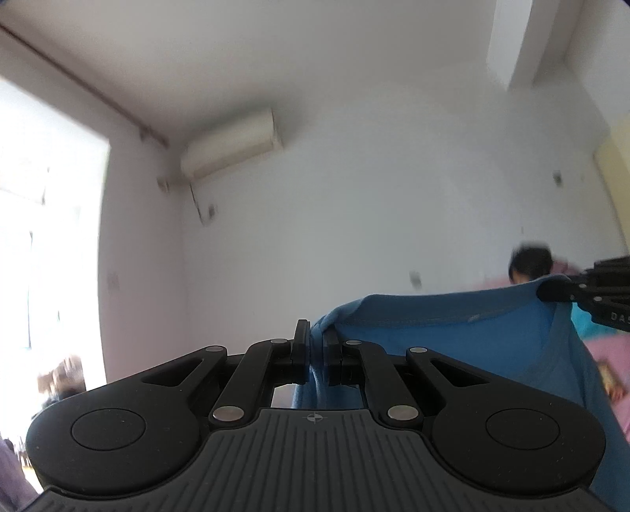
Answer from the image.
**Question:** Depth to the surface at (450, 284), please. Answer in m. Reply in plain English.
**Answer:** Somewhere near 1.52 meters.

**Question:** Range to the surface at (315, 229) in m? Reply in plain English.
**Answer:** It's roughly 1.80 meters from the lens.

**Question:** How far away from the viewer does the surface at (172, 216) sit in m? Reply in plain English.
**Answer:** Approximately 2.01 meters.

**Question:** What distance separates the surface at (182, 289) from the camera in m? Reply in plain English.
**Answer:** The camera is 1.94 meters from the surface at (182, 289).

**Question:** What's the straight distance from the surface at (182, 289) over to the surface at (315, 229) in m? Reply in plain English.
**Answer:** About 1.04 meters apart.

